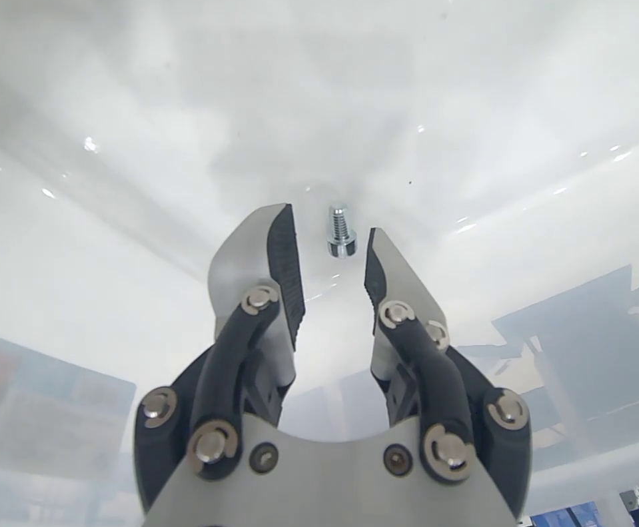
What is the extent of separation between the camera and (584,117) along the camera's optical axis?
0.376ft

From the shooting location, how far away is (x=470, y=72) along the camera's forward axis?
0.10 metres

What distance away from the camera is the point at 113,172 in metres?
0.11

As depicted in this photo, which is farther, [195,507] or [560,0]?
[560,0]

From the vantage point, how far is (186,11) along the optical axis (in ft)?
0.26

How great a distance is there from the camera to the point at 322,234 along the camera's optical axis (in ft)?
0.49

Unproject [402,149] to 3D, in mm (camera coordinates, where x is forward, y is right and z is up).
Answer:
(117, 31, 42)

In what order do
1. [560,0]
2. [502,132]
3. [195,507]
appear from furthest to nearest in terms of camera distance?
[502,132] → [560,0] → [195,507]

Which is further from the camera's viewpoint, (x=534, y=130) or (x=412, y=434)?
(x=534, y=130)

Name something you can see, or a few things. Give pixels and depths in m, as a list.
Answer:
- small silver bolt (340, 230): 0.145 m

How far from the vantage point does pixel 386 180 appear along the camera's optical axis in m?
0.13

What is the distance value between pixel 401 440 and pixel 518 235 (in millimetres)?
137

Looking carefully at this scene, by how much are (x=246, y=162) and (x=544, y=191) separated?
5.22 inches

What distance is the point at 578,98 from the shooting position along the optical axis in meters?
0.11

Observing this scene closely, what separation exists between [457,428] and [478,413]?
0.01 m

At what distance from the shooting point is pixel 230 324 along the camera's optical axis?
87 mm

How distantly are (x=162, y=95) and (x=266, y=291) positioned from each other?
7.1cm

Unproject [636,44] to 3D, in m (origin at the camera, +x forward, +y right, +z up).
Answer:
(0.094, 0.108, 0.074)
